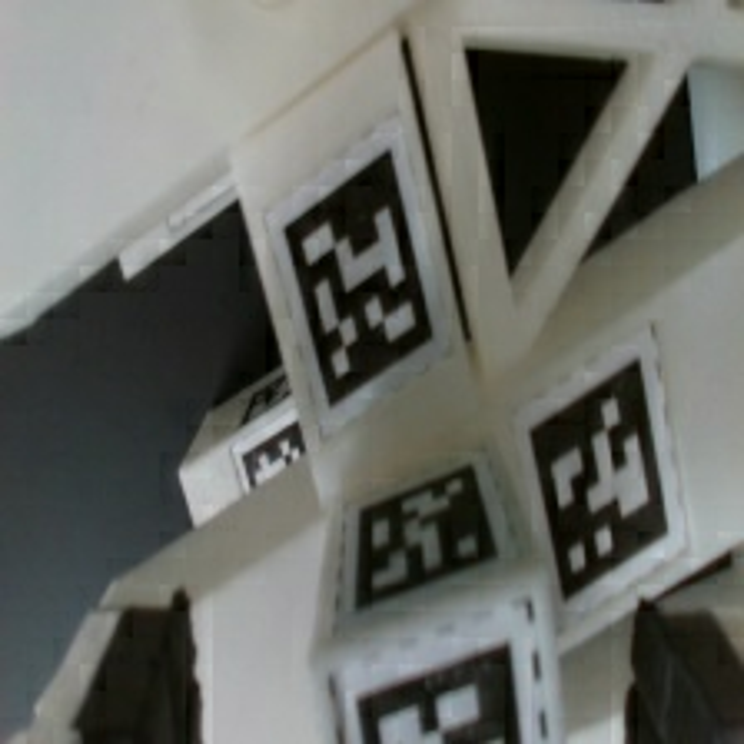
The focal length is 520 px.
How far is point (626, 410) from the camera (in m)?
0.092
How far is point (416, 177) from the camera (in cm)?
8.7
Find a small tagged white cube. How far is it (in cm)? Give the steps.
Pixel: (436, 622)
Edge pixels: (323, 599), (546, 599)
Apparent size = 546 − 323 = 223 px
True size ≈ 3.0 cm
Distance = focal length × true size ÷ apparent size = 520 × 3.0 ÷ 223 = 7.0 cm
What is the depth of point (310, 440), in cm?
9.4
